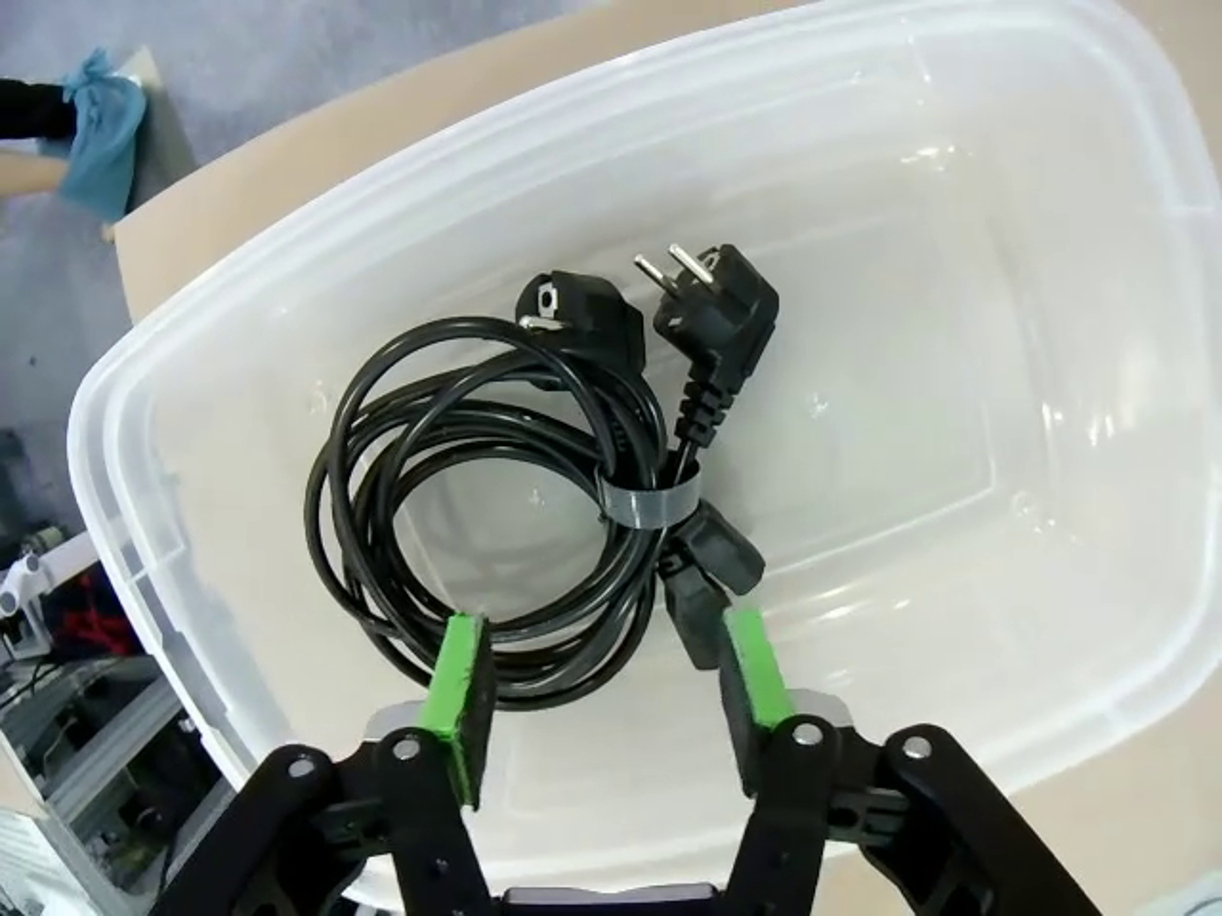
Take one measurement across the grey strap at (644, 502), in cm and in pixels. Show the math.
Physical span ≈ 2.9 cm
Opposite edges: (602, 505), (699, 499)
Span in the image = √((699 − 602)² + (505 − 499)²) = 97 px
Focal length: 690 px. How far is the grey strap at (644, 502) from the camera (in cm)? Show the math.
Depth = focal length × physical span / span in the image = 690 × 2.9 / 97 = 20.6 cm
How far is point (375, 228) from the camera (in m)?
0.156
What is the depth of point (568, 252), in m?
0.226
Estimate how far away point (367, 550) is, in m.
0.235
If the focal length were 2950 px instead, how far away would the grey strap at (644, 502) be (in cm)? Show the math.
Depth = focal length × physical span / span in the image = 2950 × 2.9 / 97 = 88.2 cm
